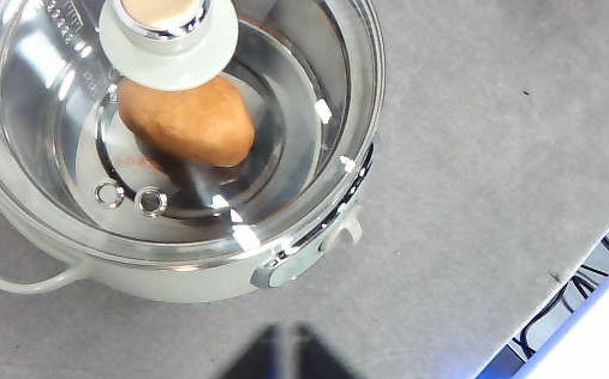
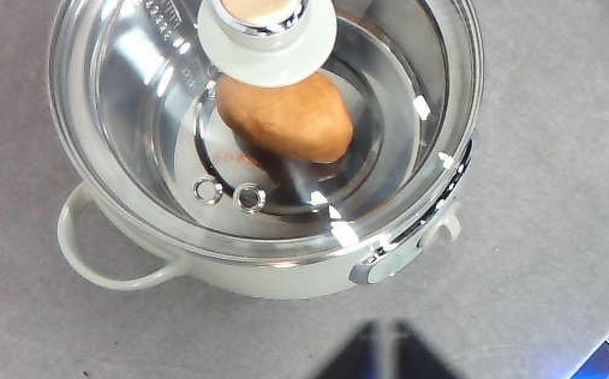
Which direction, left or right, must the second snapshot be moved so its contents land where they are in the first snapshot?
left

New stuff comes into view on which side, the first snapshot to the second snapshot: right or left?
left

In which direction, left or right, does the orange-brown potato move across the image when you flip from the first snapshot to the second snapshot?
right

